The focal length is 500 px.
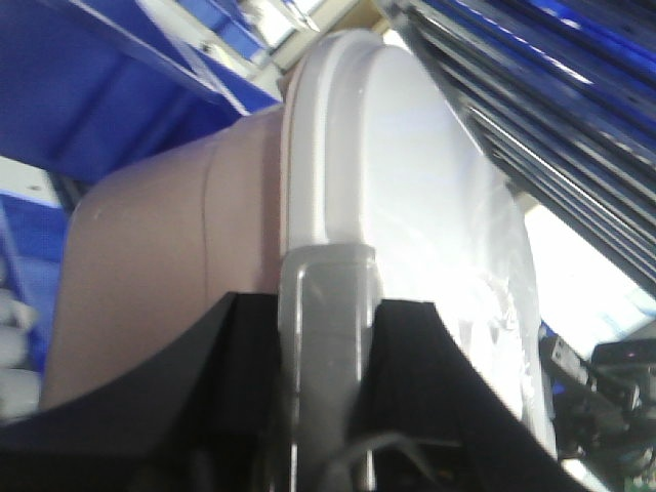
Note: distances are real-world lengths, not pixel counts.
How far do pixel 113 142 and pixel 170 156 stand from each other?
0.385m

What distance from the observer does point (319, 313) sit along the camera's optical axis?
105mm

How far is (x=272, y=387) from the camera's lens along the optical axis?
0.089 metres

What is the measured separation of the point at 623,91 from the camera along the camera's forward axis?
2.007ft

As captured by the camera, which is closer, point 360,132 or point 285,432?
point 285,432

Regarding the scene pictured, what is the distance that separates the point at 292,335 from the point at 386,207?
0.069 m

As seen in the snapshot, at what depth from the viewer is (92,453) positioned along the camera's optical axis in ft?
0.181

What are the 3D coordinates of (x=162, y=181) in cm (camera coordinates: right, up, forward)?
(-5.6, 1.6, 18.9)

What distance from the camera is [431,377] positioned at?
0.085 m

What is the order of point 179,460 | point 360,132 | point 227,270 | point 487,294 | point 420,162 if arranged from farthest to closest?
point 487,294 > point 420,162 > point 227,270 > point 360,132 > point 179,460

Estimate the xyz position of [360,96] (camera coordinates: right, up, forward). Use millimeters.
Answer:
(12, 33, 134)

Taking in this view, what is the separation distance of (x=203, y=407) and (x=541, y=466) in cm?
4.9

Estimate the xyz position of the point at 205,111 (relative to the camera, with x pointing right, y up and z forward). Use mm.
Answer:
(-119, 126, 568)

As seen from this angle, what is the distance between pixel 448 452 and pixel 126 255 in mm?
148

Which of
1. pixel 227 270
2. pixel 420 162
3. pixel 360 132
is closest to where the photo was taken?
pixel 360 132

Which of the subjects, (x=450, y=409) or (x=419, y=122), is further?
(x=419, y=122)

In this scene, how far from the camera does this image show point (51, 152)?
1.700 ft

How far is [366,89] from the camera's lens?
0.144 metres

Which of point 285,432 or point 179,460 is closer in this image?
point 179,460

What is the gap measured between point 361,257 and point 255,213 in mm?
49

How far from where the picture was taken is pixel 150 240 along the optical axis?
0.593 feet

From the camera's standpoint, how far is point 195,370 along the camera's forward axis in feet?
0.269

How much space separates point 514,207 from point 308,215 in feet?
0.823
